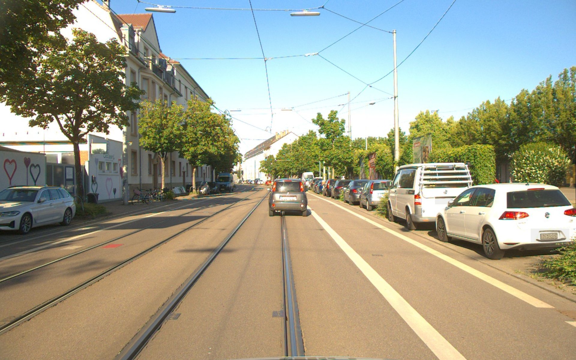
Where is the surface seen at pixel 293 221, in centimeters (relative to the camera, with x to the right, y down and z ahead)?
(3, 155, 1763)

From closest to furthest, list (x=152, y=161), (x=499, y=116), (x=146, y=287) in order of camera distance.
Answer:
(x=146, y=287)
(x=152, y=161)
(x=499, y=116)

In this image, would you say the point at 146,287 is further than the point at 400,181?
No

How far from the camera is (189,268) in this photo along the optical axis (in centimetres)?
842

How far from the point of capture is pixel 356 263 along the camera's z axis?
904 cm

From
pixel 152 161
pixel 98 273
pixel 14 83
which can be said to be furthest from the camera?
pixel 152 161

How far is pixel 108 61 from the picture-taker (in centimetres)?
2212

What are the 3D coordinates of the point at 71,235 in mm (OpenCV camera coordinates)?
(-6861, 1714, 14999)

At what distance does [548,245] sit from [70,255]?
9672 mm

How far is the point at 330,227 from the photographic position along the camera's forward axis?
15.8 metres

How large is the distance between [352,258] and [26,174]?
19015 mm

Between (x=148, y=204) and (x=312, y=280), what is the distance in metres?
27.6

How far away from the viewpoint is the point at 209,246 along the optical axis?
1127 centimetres

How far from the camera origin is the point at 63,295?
6680mm

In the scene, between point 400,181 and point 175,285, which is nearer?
point 175,285

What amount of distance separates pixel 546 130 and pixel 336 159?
764 inches

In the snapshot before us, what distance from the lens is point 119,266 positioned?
8.86 meters

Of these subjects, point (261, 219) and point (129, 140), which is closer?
point (261, 219)

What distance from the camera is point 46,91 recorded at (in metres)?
20.7

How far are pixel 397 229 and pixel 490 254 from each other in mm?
5446

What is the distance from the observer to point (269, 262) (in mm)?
8969

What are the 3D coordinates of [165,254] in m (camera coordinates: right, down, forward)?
(-2.71, 1.56, 10.29)

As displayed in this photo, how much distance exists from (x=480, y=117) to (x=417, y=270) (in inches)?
2218
